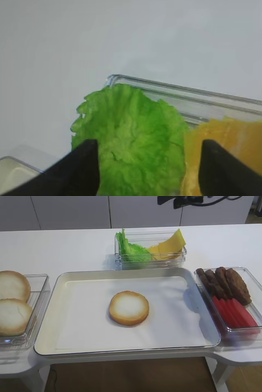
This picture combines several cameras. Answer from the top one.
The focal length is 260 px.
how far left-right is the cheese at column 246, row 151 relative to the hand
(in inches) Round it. Right by 3 inches.
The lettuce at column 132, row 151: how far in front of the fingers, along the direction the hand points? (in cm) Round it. 14 centimetres.
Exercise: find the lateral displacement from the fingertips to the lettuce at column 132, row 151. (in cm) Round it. Left by 2 centimetres.
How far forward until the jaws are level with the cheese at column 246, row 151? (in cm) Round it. 10 centimetres.
